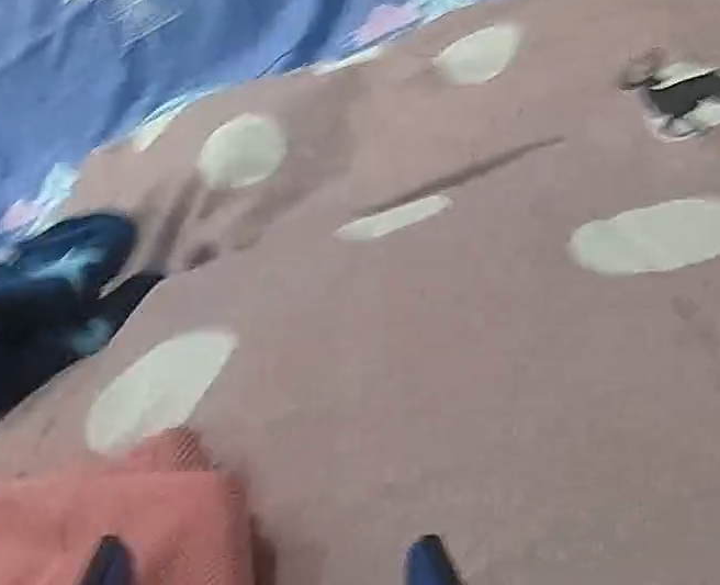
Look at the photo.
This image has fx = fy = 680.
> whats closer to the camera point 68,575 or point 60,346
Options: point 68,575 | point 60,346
point 68,575
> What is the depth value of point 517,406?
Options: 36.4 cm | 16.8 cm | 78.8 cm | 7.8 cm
16.8 cm
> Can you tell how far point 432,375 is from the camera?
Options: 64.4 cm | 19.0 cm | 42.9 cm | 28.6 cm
19.0 cm
